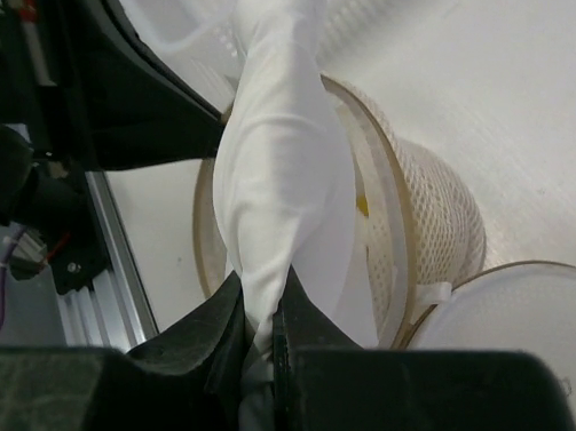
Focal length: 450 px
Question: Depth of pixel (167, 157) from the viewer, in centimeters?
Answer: Its depth is about 25.4 centimeters.

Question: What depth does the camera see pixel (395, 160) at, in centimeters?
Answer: Approximately 24.4 centimeters.

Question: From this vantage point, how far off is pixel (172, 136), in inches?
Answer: It's about 9.8 inches away.

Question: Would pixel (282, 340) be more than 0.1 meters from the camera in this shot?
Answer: Nope.

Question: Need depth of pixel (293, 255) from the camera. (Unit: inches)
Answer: Roughly 4.6 inches.

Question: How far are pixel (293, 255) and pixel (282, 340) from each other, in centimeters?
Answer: Just about 3.7 centimeters.

